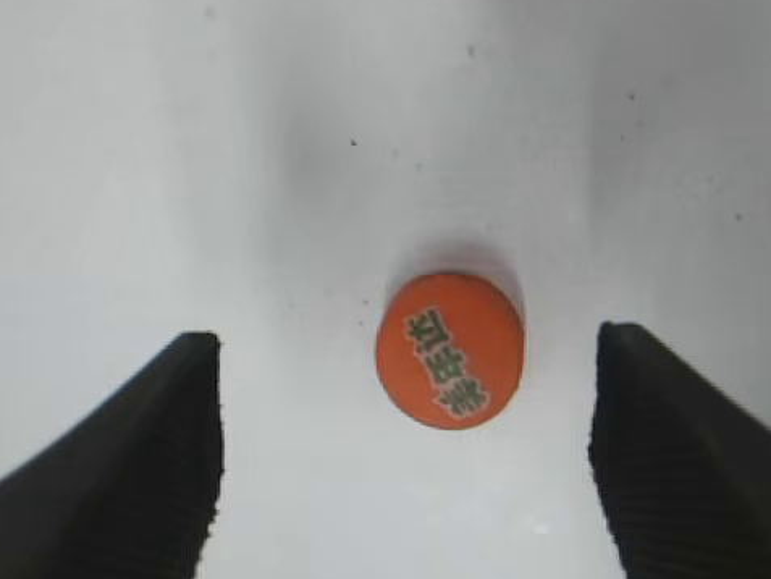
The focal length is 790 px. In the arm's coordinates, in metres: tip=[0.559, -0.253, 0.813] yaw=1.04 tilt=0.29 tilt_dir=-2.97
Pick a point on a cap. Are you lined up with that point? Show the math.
Cap: at (450, 348)
Where the gripper would land: (425, 350)
Error right in the image ≈ 0.004 m
Error up in the image ≈ 0.001 m
Image right, in the arm's axes = (cos(yaw), sin(yaw)) = (cos(1.04), sin(1.04)) = (0.506, 0.862)
Image up, in the arm's axes = (-sin(yaw), cos(yaw)) = (-0.862, 0.506)
Move = error right × image right + error up × image up = 0.004 × (0.506, 0.862) + 0.001 × (-0.862, 0.506) = (0.001, 0.004) m
Target = tip + move = (0.559, -0.253) + (0.001, 0.004) = (0.560, -0.249) m
Distance to move = √(0.001² + 0.004²) = 0.004 m
Lined up (within 0.02 m)? 0.004 < 0.02, so yes
